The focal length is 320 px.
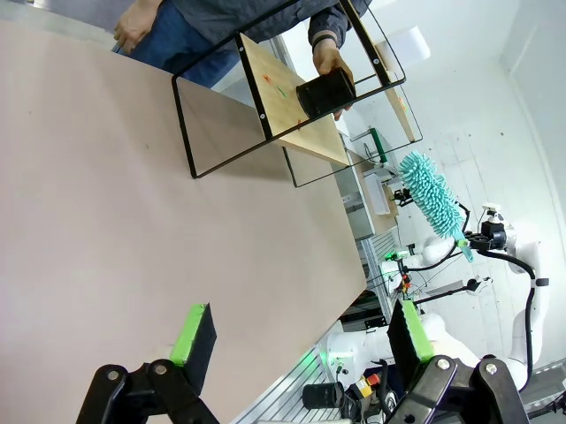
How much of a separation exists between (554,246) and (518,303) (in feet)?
2.668

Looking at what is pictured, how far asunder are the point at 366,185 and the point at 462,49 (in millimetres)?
2050

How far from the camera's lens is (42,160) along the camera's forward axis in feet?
0.941

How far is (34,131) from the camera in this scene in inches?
11.10

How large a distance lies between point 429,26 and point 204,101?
296.6cm

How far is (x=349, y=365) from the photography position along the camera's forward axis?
1046 millimetres

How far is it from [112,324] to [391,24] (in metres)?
3.175

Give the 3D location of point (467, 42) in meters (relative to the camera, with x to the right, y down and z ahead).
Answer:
(1.962, -2.051, 2.717)

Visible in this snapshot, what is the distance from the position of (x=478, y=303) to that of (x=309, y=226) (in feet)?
11.425

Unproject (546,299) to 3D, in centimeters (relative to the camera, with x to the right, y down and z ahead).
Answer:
(77.2, 21.1, 72.0)

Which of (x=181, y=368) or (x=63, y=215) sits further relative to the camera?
(x=63, y=215)

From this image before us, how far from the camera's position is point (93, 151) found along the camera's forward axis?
14.13 inches

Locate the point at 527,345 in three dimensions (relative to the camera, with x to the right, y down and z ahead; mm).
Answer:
(698, 344, 707)

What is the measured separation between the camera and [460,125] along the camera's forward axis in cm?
341.2

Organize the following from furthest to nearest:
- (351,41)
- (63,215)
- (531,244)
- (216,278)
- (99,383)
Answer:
(351,41) → (531,244) → (216,278) → (63,215) → (99,383)

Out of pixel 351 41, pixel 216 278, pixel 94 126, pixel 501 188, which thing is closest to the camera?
pixel 94 126

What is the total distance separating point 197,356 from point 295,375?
0.892 meters

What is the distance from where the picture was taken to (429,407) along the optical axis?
0.075 meters

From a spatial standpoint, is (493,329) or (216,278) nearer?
(216,278)

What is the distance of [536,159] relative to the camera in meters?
2.913

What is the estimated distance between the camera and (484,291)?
3355 millimetres

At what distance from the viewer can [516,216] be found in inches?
122.05

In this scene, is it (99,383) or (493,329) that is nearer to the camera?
(99,383)
